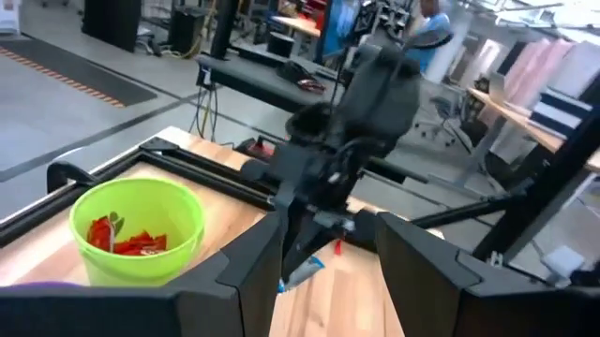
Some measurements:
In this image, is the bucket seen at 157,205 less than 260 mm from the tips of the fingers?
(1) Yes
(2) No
(2) No
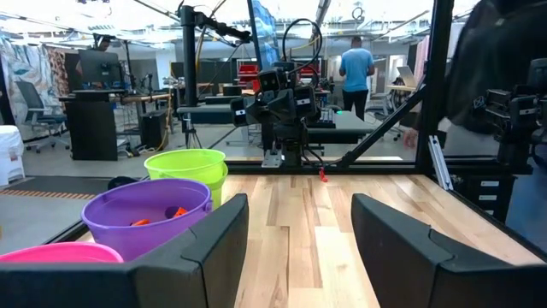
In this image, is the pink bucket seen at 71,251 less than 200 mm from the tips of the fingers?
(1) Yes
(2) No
(2) No
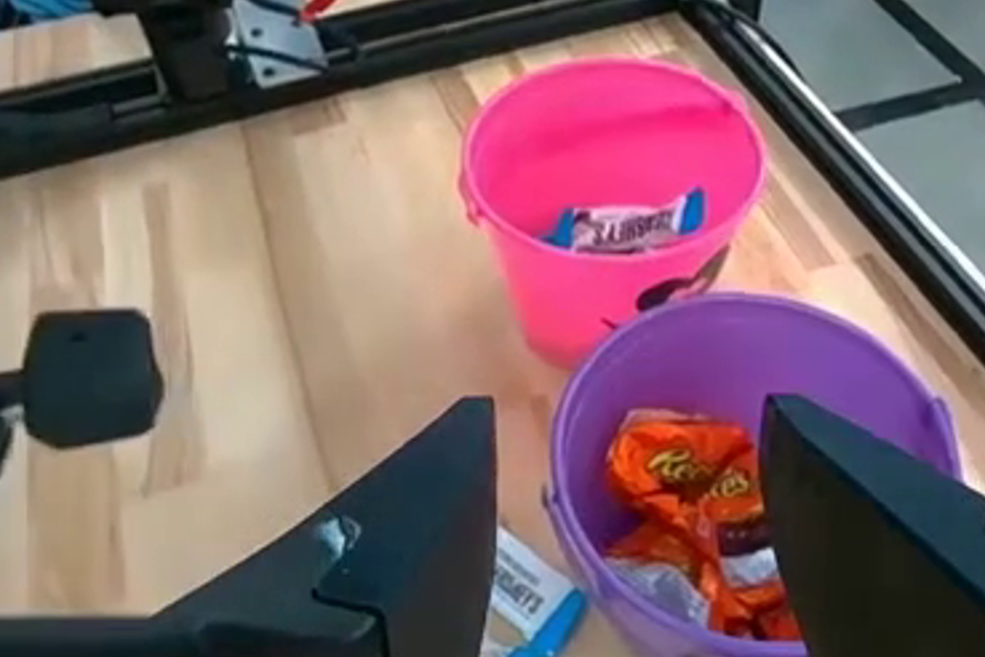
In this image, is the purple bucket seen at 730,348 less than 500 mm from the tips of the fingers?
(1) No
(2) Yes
(2) Yes
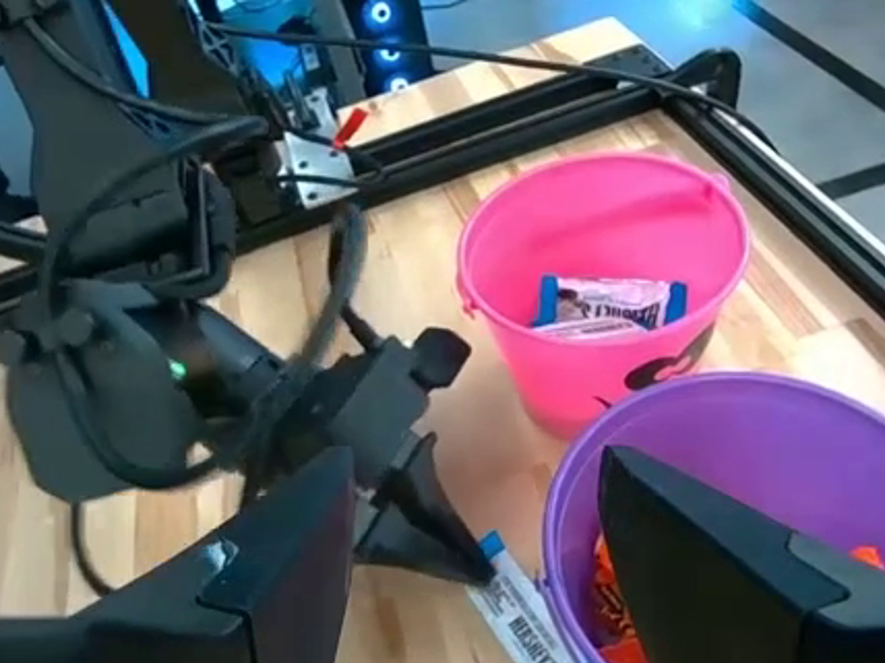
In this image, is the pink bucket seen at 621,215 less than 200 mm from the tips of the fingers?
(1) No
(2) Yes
(1) No
